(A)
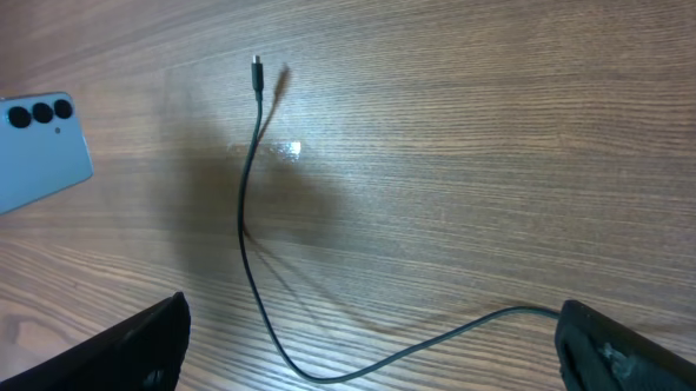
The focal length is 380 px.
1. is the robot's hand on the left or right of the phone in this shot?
right
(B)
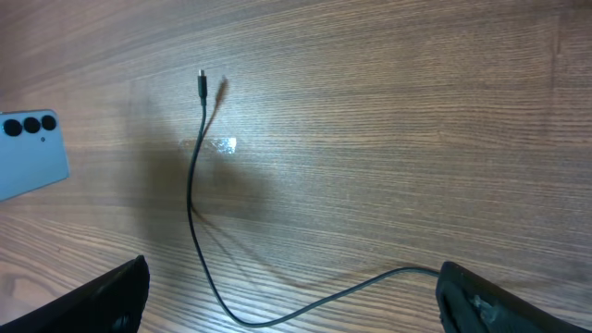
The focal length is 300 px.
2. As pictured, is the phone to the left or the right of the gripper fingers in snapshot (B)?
left
